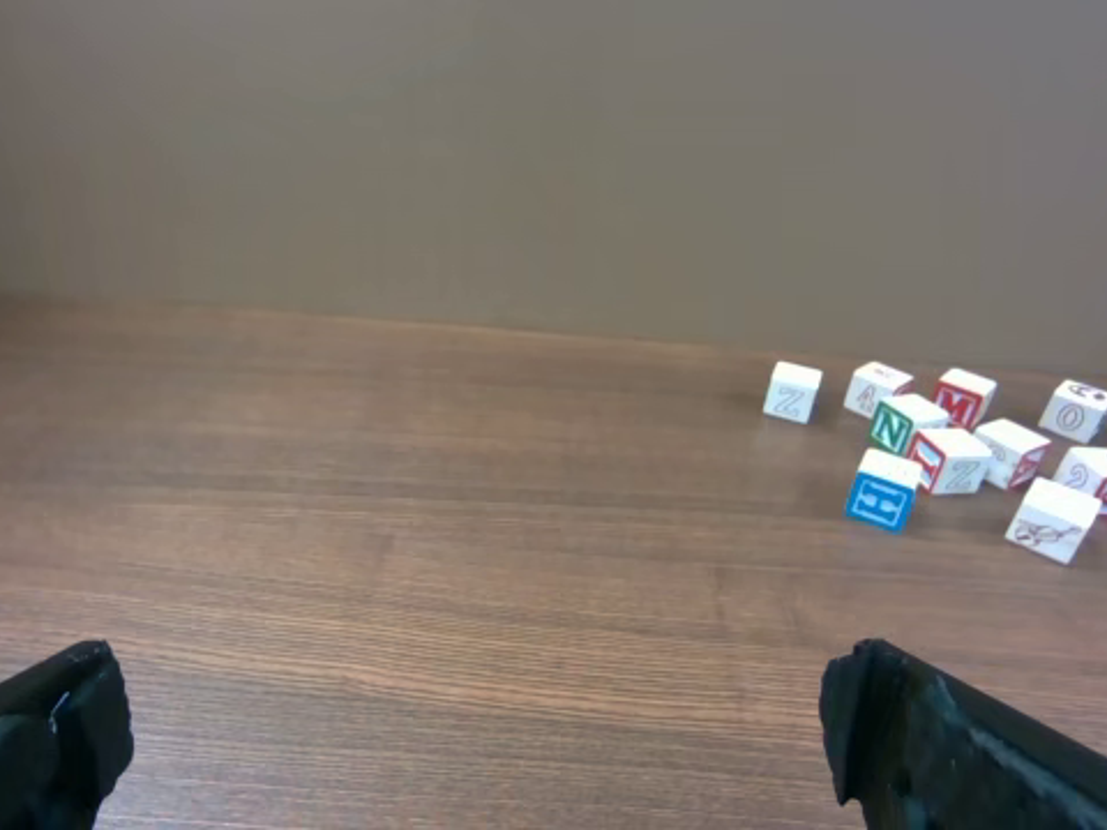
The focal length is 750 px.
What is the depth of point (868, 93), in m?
0.523
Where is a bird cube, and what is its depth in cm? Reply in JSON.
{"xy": [1048, 529], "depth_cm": 39.6}
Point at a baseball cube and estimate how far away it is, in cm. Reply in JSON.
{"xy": [1018, 446], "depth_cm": 44.9}
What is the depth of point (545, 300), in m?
0.621
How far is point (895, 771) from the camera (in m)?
0.084
